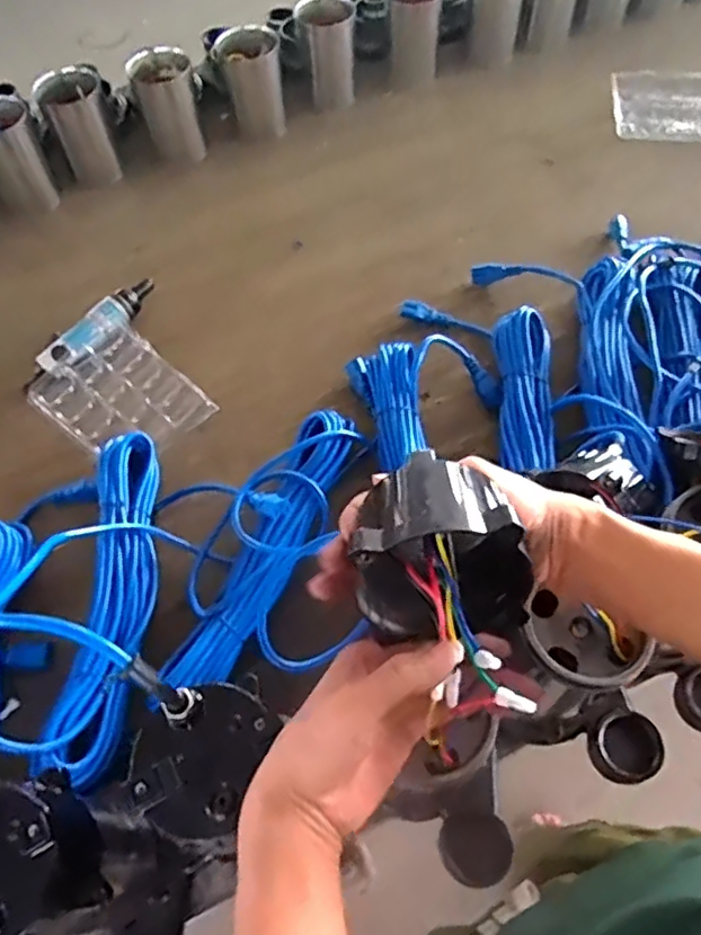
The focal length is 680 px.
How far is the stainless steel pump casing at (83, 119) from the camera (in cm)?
100.4
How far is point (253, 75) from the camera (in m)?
1.006
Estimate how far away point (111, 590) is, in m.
0.624
